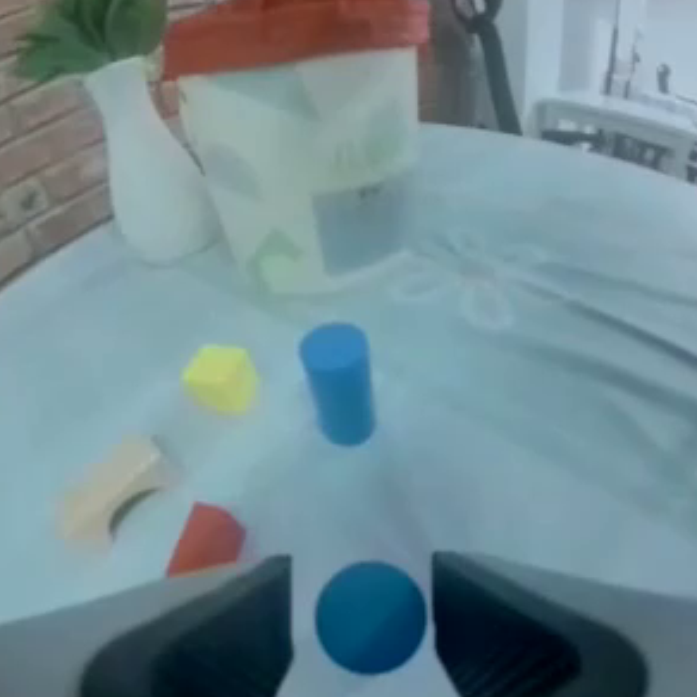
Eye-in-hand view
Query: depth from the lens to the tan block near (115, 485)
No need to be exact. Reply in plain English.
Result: The camera is separated from the tan block near (115, 485) by 6 in.
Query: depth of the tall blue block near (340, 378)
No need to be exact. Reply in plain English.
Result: The camera is separated from the tall blue block near (340, 378) by 6 in.
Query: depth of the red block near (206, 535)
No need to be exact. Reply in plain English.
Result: The camera is separated from the red block near (206, 535) by 6 in.
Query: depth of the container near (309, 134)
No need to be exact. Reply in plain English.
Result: The camera is separated from the container near (309, 134) by 8 in.
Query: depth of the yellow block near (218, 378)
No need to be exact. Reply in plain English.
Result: The camera is separated from the yellow block near (218, 378) by 8 in.
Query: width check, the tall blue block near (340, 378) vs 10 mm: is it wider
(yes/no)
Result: yes
